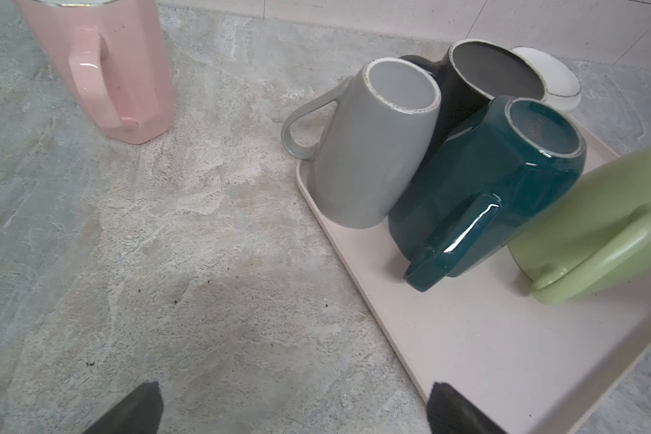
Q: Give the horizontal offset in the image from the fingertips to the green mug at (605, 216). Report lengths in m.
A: It comes to 0.207 m to the right.
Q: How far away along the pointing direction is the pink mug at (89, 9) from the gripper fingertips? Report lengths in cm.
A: 13.8 cm from the fingertips.
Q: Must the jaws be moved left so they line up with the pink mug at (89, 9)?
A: Yes.
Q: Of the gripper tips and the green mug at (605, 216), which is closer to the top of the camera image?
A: The green mug at (605, 216) is closer to the top edge than the gripper tips.
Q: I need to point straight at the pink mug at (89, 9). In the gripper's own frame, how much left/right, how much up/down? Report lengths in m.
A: Move 0.114 m to the left and 0.123 m up.
